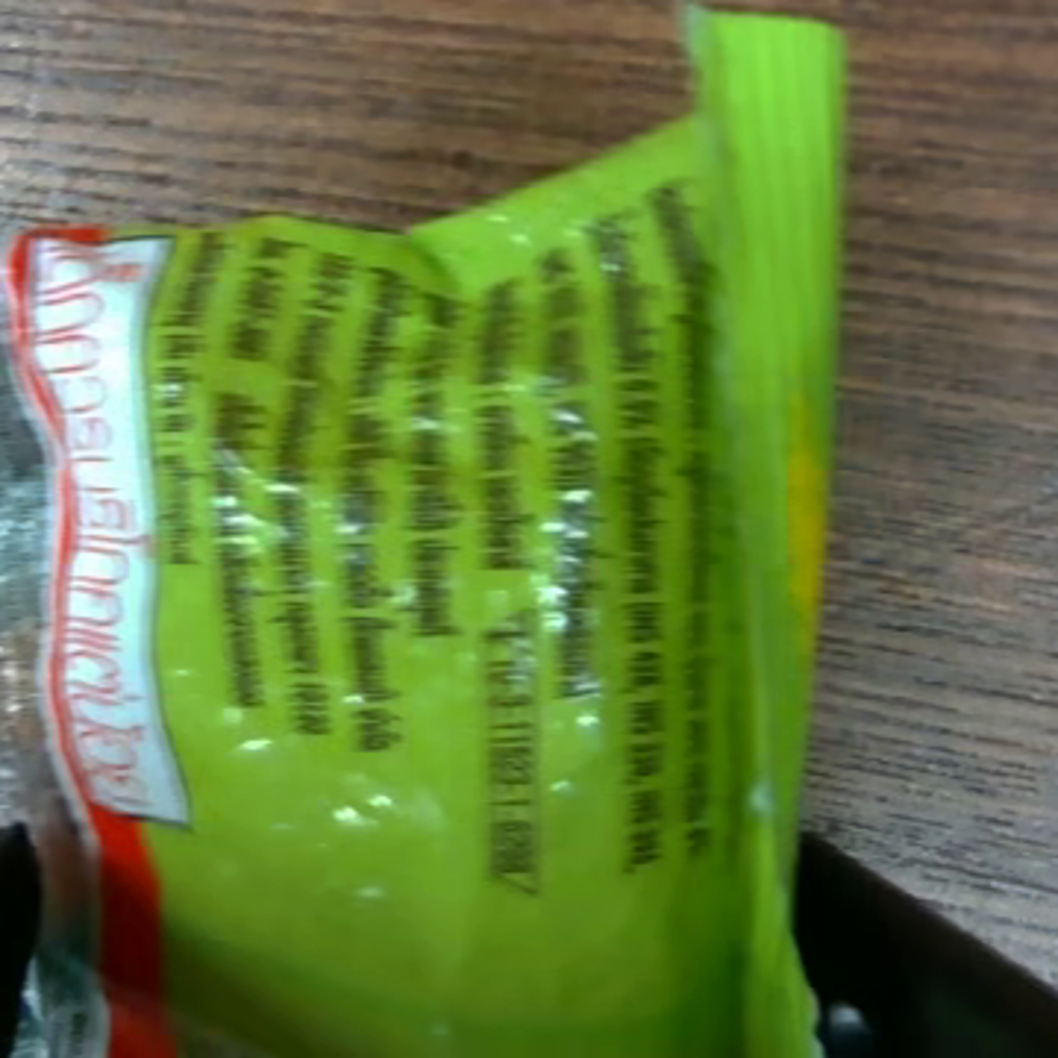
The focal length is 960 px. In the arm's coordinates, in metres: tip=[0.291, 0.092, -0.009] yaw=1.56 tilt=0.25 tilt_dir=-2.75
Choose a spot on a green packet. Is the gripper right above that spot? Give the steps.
Green packet: pixel (442, 445)
Where the gripper would land: (400, 875)
Gap right in the image ~ 0.005 m
Gap up in the image ~ 0.045 m
Image right, in the arm's axes = (cos(yaw), sin(yaw)) = (cos(1.56), sin(1.56)) = (0.011, 1.000)
Image up, in the arm's axes = (-sin(yaw), cos(yaw)) = (-1.000, 0.011)
Move = gap right * image right + gap up * image up = 0.005 * (0.011, 1.000) + 0.045 * (-1.000, 0.011) = (-0.045, 0.005) m
New position = tip + move = (0.291, 0.092) + (-0.045, 0.005) = (0.246, 0.097) m
Distance to move = sqrt((-0.045)**2 + 0.005**2) = 0.045 m
Lined up (within 0.02 m)? 0.045 >= 0.02, so no
